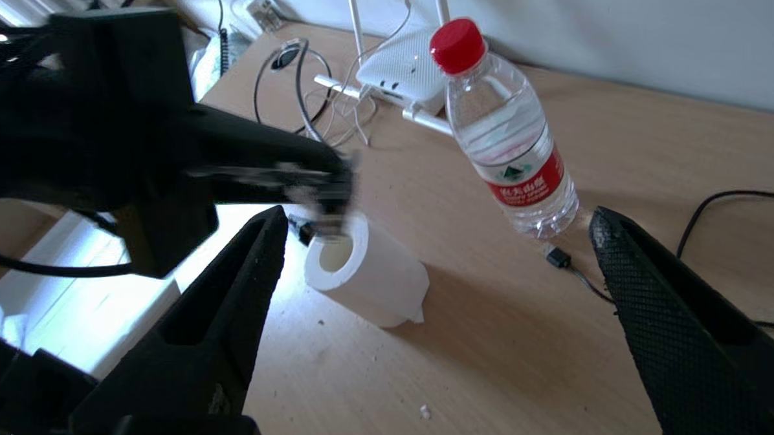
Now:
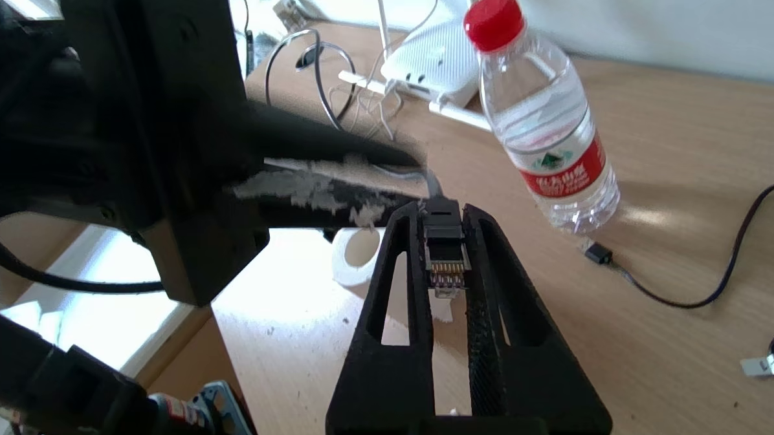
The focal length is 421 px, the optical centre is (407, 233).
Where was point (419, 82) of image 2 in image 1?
[392, 89]
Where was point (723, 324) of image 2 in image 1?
hidden
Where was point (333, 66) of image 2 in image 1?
[309, 69]
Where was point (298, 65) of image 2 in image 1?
[274, 66]
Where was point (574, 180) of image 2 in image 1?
[534, 191]
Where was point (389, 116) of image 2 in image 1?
[364, 121]
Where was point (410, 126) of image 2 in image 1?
[384, 131]
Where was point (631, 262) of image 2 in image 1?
[587, 265]
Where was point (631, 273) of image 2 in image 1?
[587, 276]
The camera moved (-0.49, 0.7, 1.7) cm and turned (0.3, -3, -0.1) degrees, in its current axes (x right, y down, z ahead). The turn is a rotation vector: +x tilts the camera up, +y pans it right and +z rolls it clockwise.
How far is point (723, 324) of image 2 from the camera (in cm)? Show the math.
Match in image 1: hidden, so can't triangulate
Estimated depth ≈ 27.0 cm
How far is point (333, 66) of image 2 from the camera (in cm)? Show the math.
Match in image 1: (309, 69)
Lens distortion: small
Without the rotation = (309, 69) rotated by (-0.3, 3, 0.1) degrees = (332, 73)
Shift in y = 73 - 66 = 7 px, too small to triangulate
Estimated depth ≈ 82.7 cm
